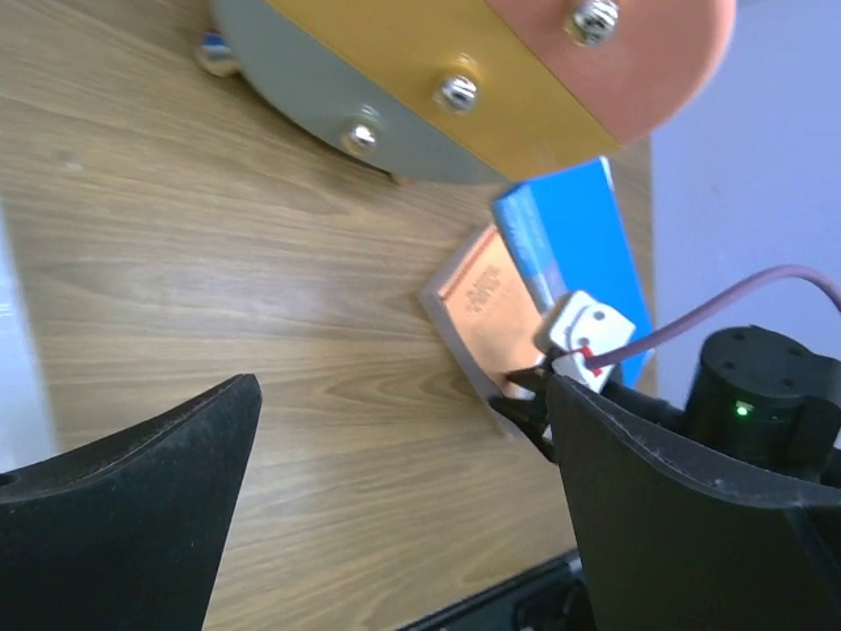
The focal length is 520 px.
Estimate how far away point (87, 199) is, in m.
0.262
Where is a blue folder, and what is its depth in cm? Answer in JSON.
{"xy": [572, 242], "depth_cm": 58.2}
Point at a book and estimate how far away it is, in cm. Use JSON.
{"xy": [489, 306], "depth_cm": 45.5}
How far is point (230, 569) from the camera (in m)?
0.305
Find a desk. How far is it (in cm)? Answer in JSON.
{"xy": [199, 263], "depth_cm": 30.1}
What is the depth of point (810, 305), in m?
0.678
